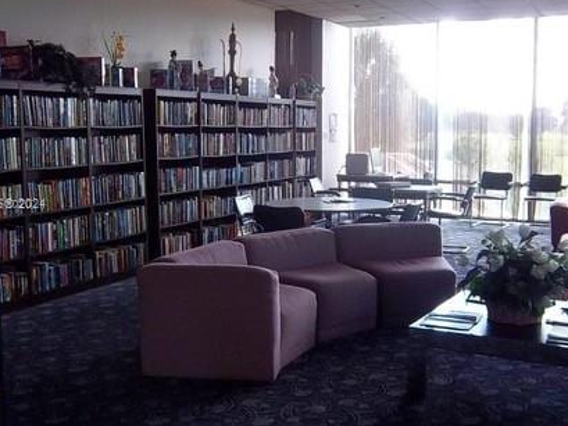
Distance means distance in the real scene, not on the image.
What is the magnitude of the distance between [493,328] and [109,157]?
180 inches

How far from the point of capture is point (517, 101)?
37.8 feet

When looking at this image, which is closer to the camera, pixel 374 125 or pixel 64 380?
pixel 64 380

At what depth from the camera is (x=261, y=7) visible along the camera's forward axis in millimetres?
10812

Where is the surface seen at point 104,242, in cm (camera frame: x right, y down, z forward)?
(-183, 30, 738)

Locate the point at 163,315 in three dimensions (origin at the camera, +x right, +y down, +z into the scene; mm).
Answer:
(-738, 628, 4418)

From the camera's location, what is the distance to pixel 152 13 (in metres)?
8.52

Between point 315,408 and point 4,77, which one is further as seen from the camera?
point 4,77

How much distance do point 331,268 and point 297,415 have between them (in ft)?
6.00

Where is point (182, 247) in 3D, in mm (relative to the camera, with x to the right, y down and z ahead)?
(-1179, 404, 8398)

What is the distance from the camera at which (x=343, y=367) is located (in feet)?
15.6

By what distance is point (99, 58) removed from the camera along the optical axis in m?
6.89

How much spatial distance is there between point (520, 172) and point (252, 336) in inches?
333

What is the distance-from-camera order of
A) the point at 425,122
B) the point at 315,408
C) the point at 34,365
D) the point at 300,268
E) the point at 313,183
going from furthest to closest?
the point at 425,122 → the point at 313,183 → the point at 300,268 → the point at 34,365 → the point at 315,408

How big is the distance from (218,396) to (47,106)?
3461 mm

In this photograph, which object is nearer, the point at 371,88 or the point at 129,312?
the point at 129,312

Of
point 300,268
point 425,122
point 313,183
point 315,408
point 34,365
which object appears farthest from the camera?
point 425,122

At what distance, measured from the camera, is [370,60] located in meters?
12.5

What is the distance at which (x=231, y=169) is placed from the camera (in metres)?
9.18

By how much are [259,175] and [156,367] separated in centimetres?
549

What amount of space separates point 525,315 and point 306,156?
731cm

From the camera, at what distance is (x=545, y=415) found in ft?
12.9

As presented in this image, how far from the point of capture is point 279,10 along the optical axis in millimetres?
11197
